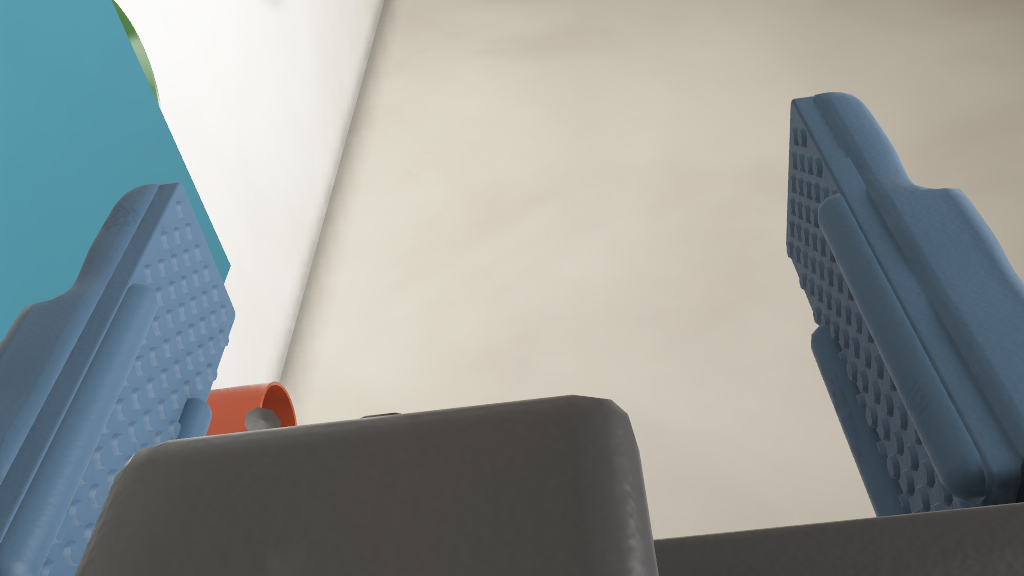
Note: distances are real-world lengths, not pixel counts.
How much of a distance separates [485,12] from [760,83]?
1.923 ft

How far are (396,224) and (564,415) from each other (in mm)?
1263

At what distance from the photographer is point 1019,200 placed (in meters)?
1.13

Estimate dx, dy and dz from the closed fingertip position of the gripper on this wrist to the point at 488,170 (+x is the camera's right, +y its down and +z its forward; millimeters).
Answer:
(-30, -155, 1212)

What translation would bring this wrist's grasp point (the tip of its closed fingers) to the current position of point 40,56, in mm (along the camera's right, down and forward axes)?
(-187, -81, 231)

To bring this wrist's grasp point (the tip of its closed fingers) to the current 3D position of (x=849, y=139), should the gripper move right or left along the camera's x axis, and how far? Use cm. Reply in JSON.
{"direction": "right", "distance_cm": 5.0}

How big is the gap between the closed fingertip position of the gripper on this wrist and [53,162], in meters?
0.30

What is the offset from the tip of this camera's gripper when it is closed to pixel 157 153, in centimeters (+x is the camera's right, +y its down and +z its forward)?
(-17.3, -5.5, 32.1)

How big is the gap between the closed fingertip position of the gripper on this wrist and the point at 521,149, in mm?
1255

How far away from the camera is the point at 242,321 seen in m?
1.02

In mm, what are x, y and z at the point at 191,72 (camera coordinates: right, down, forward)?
(-320, -215, 964)

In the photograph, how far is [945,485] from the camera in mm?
90

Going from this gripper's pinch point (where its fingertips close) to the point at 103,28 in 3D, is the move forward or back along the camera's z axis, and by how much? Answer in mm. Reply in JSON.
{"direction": "forward", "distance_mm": 283}

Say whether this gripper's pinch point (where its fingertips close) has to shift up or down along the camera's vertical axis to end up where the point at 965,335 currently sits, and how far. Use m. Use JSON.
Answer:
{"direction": "down", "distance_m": 0.017}

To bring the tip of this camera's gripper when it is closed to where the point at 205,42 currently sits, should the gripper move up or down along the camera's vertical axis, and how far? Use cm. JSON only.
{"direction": "up", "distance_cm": 24.4}

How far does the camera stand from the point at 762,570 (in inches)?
2.76

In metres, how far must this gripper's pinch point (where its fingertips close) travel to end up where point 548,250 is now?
1.05

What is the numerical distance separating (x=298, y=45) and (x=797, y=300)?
0.74 m

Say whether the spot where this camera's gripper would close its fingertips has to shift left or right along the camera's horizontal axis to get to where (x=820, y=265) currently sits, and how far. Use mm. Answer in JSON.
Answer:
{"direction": "right", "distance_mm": 47}

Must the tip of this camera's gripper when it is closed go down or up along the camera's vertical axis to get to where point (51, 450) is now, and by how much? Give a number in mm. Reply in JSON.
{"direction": "down", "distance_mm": 30}
